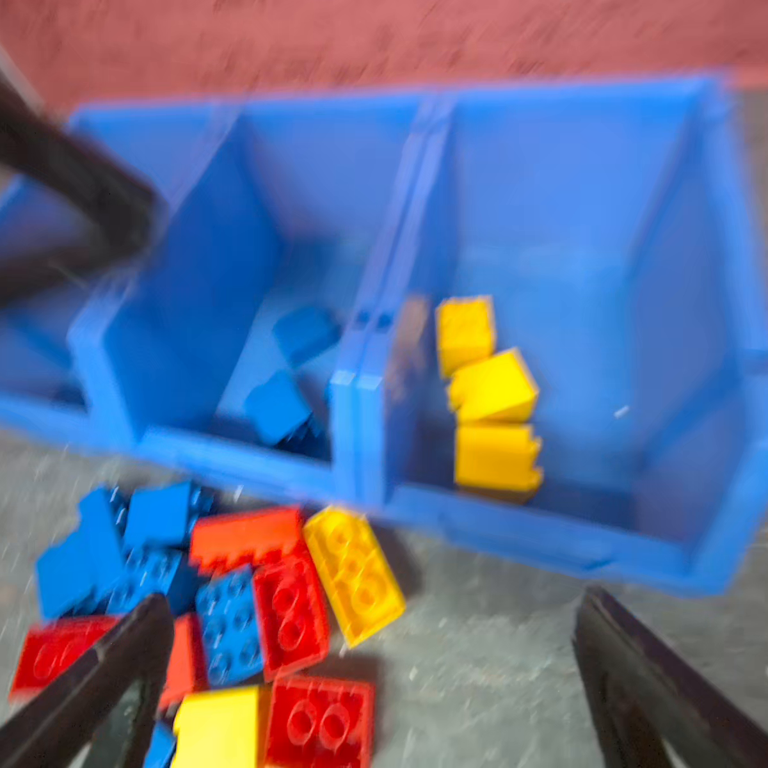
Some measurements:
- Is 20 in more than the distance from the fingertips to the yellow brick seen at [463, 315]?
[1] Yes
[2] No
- 1
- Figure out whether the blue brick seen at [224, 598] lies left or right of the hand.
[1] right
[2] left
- 2
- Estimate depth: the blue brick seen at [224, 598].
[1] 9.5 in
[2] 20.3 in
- 1
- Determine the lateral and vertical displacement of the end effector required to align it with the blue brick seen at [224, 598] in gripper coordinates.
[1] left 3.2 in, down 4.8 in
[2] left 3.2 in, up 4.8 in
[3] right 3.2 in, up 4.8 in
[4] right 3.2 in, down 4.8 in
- 1
